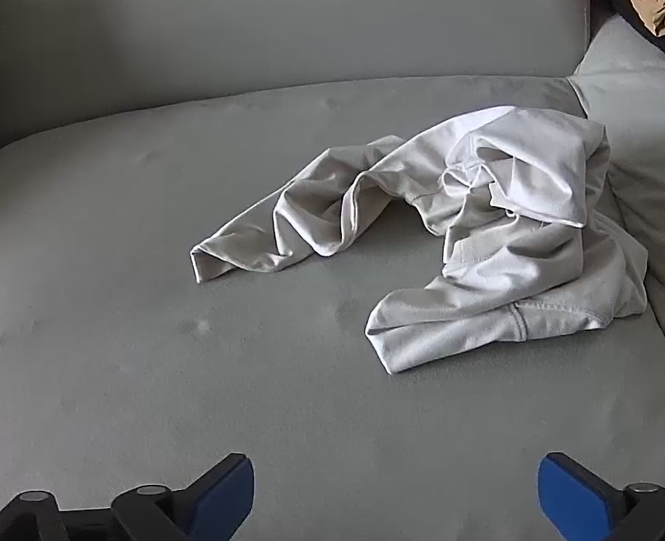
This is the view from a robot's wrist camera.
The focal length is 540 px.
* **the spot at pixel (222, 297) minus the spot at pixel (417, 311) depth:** 8.1 cm
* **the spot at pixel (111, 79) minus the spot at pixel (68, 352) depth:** 26.7 cm
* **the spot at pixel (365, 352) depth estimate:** 35.8 cm
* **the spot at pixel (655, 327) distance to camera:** 35.6 cm
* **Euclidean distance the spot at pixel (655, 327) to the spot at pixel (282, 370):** 27.7 cm
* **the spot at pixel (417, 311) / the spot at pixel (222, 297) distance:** 16.1 cm
